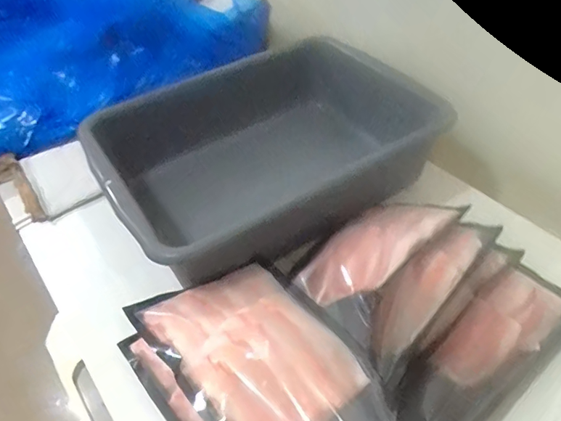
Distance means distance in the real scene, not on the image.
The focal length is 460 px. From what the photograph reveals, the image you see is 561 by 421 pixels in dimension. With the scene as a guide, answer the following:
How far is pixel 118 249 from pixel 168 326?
459 mm

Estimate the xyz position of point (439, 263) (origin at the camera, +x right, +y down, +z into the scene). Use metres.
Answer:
(0.202, 0.068, 0.581)

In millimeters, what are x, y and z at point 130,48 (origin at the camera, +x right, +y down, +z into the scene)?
(-366, -396, 1114)

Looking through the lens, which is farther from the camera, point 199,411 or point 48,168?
point 48,168

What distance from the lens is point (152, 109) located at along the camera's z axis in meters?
0.789

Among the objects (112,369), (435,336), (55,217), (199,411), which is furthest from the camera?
(112,369)

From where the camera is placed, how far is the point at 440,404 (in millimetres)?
504

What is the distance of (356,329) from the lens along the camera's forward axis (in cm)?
52.7

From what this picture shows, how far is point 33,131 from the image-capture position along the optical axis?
910 mm

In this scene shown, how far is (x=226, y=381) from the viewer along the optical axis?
1.575ft

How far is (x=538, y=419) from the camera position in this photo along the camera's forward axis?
52.1 centimetres

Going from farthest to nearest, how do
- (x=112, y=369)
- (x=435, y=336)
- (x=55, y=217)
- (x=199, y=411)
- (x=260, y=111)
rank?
1. (x=112, y=369)
2. (x=260, y=111)
3. (x=55, y=217)
4. (x=435, y=336)
5. (x=199, y=411)

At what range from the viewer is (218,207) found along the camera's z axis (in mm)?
842

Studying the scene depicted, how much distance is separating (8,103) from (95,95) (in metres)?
0.176

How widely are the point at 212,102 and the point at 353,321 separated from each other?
502 mm

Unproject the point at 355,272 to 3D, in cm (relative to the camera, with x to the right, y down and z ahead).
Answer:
(9.5, 7.8, 57.4)

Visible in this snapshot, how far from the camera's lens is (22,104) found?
3.097 feet

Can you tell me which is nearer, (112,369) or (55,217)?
(55,217)

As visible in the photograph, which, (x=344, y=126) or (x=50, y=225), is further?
(x=344, y=126)

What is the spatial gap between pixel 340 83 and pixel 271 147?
0.674 ft

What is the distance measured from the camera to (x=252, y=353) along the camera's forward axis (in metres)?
0.490

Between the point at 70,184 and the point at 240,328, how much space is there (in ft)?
1.603

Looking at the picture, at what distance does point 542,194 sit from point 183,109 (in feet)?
2.183
